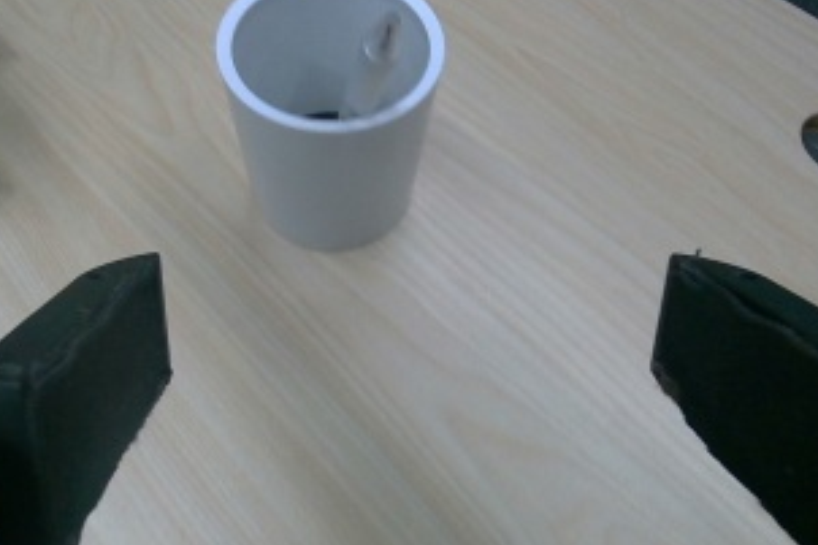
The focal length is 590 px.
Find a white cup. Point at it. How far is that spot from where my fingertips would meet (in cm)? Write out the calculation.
Where the fingertips would meet: at (405, 275), depth ≈ 11.2 cm
White cup: at (329, 166), depth ≈ 22.2 cm
Forward = object depth - fingertip depth = 22.2 - 11.2 = 11.0 cm
Right of the fingertips ≈ -2.0 cm
Down from the fingertips ≈ -3.4 cm
Total distance = sqrt(forward^2 + right^2 + down^2) = sqrt(11.0^2 + (-2.0)^2 + (-3.4)^2) = 11.7 cm
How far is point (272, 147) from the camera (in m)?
0.222
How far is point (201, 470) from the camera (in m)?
0.239
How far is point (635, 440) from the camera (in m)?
0.251
